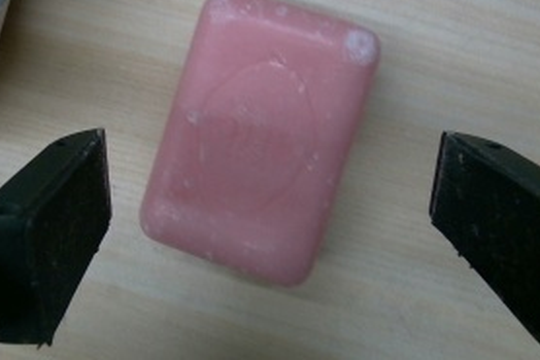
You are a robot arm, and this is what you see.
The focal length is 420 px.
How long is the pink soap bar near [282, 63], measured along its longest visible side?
7.6 cm.

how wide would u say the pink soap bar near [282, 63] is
5.2 cm.

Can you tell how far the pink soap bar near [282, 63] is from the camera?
11.8 cm.

